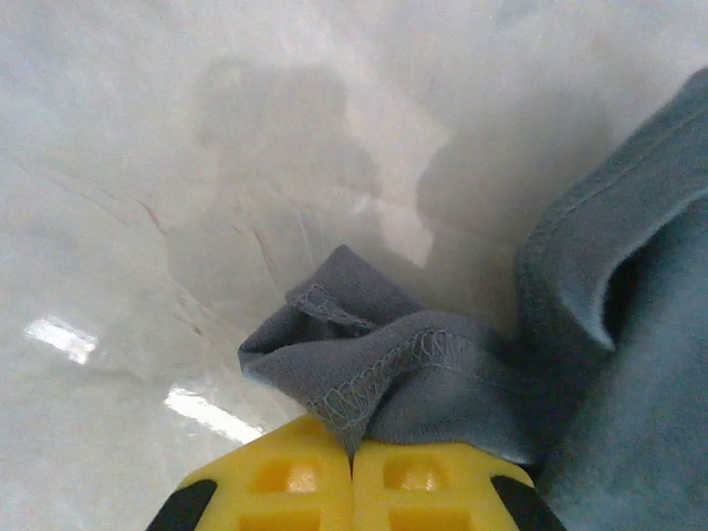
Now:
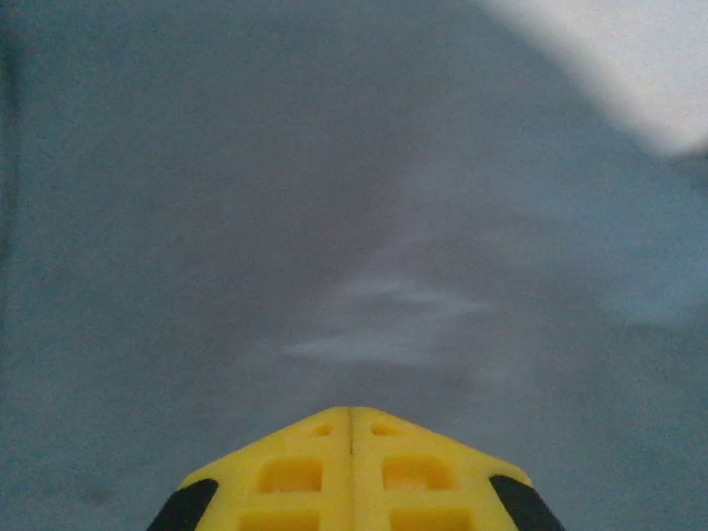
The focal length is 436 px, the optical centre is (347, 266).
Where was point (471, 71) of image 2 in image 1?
out of view
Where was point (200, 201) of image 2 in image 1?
hidden
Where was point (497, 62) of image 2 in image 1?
out of view
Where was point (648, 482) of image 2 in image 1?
out of view
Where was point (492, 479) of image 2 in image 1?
on the gripper
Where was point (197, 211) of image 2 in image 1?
hidden
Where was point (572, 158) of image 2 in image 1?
out of view
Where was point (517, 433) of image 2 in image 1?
out of view
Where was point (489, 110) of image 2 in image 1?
out of view
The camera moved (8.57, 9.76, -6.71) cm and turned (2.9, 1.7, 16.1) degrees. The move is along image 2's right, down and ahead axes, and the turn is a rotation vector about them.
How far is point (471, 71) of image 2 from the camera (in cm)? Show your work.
Same point in image 1: out of view, so can't triangulate
Depth by eye: about 20.9 cm
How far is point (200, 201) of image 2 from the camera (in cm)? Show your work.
Same point in image 1: hidden, so can't triangulate
Depth by eye: about 18.8 cm
